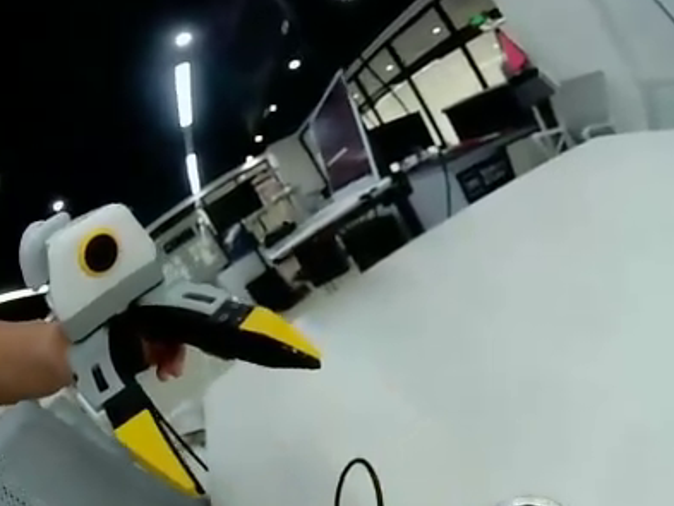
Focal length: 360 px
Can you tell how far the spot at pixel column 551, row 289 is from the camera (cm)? About 27.1 cm.
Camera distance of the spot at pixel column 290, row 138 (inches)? About 188.3 in.
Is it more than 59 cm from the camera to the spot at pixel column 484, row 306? Nope.
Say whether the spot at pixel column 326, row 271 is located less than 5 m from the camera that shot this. Yep.
